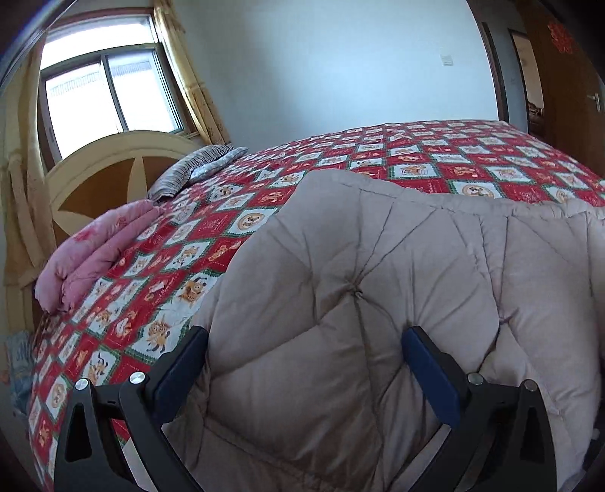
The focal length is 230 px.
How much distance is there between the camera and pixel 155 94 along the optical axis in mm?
1199

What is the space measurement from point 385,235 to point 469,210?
7.8 cm

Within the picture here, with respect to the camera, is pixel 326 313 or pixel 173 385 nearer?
pixel 173 385

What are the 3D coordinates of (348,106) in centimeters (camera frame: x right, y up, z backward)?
(38.0, 133.5, -167.1)

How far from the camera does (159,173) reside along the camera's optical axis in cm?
119.1

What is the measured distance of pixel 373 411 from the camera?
0.08 meters

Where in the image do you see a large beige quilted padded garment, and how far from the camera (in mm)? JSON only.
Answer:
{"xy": [378, 284], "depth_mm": 119}

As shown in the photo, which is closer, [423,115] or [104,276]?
[104,276]

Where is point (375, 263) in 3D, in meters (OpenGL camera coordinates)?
(0.040, -0.002, -0.127)

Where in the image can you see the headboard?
(102, 174)

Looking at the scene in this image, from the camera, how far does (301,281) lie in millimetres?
120

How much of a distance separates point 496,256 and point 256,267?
14.4cm

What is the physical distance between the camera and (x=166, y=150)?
3.991 ft

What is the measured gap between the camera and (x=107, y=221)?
0.55 m

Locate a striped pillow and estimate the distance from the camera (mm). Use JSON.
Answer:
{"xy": [181, 172], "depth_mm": 1034}

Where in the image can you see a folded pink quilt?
(88, 250)

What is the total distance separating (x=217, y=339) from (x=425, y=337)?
9.3cm

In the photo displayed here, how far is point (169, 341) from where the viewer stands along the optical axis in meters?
0.22

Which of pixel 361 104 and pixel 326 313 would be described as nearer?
pixel 326 313

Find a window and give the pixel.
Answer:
[110,98]

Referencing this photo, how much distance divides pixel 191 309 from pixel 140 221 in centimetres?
62.5

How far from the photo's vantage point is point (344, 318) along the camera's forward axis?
0.354 feet

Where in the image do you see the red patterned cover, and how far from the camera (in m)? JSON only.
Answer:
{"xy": [235, 212], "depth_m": 0.461}
